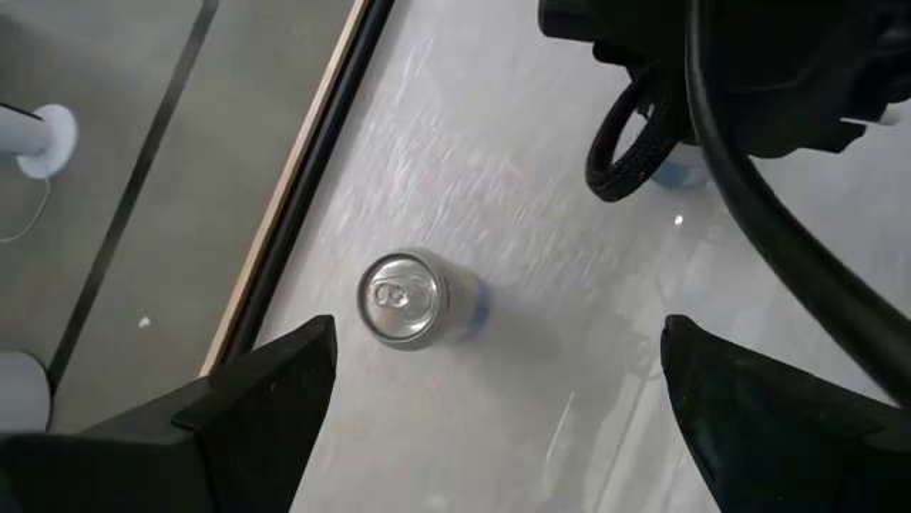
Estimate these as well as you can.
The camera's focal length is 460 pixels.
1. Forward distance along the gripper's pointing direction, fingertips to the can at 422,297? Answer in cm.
around 15.1 cm
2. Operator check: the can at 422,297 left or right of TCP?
left
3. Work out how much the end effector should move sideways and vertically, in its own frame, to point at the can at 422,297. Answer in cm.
left by 3.2 cm, down by 5.8 cm
